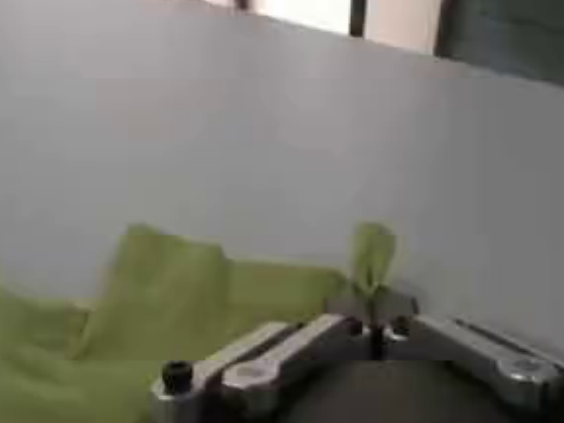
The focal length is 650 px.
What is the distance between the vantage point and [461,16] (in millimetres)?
1259

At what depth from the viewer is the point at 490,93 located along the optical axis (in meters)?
0.37

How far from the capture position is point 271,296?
0.784ft

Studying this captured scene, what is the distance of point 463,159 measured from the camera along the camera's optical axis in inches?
12.19

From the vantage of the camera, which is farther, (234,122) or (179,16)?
(179,16)

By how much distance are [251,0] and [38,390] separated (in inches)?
68.87

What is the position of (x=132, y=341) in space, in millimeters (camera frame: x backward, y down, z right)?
(-223, 42, -48)

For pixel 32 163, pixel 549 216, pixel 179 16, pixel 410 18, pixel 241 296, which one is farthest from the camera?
pixel 410 18

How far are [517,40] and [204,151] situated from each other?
3.522 ft

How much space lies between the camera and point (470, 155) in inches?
12.25

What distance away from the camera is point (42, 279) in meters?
0.25

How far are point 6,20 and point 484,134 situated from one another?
1.064 feet

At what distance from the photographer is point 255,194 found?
287 millimetres

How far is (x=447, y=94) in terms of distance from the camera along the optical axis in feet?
1.19

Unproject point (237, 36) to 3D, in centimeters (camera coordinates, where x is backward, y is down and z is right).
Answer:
(-43.0, -11.6, -2.8)

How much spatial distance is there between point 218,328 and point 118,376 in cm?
3.5

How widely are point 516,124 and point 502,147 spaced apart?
0.03 meters

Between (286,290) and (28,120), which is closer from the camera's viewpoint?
(286,290)

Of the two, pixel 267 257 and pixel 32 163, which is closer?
pixel 267 257

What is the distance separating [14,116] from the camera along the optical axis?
1.128 ft

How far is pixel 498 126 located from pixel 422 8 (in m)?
1.29

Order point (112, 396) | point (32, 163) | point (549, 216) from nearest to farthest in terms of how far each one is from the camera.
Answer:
point (112, 396)
point (549, 216)
point (32, 163)

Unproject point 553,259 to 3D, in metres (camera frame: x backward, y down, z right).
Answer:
(-0.251, 0.019, 0.109)
